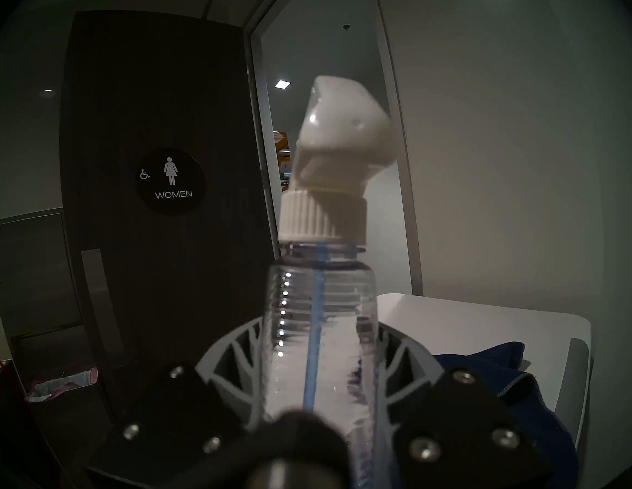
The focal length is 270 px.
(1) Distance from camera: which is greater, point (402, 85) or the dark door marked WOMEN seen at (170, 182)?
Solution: The dark door marked WOMEN seen at (170, 182).
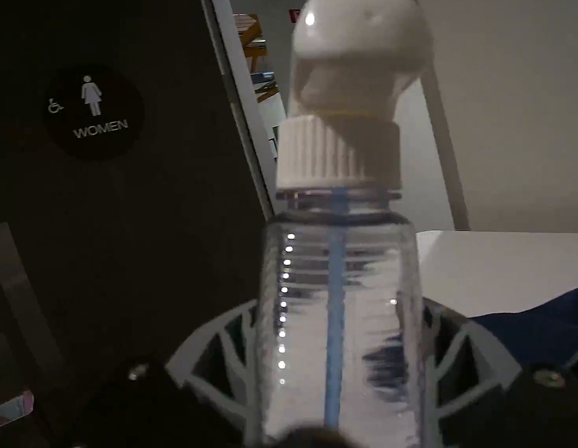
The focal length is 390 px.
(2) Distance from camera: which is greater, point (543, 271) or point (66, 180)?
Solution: Point (66, 180).
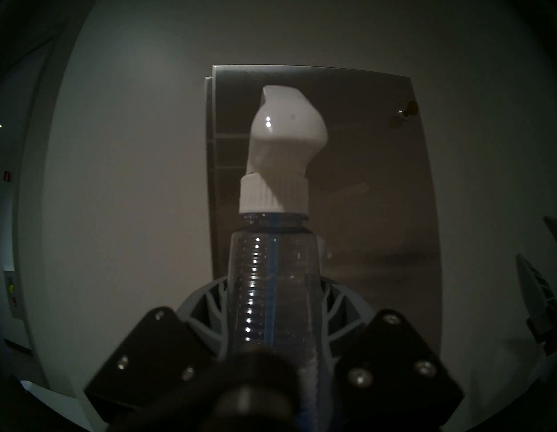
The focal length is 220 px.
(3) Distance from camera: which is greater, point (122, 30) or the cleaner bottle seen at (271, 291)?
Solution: Point (122, 30).
